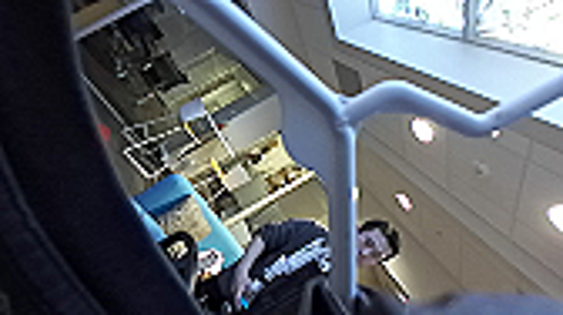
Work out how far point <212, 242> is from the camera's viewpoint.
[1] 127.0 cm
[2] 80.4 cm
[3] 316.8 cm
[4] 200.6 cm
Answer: 4
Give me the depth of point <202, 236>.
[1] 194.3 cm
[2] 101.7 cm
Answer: 1
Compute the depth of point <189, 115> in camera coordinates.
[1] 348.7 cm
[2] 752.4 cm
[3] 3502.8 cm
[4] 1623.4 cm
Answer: 1
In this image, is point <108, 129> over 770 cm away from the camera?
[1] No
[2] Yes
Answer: 1
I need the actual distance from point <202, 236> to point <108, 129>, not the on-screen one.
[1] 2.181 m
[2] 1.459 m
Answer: 1
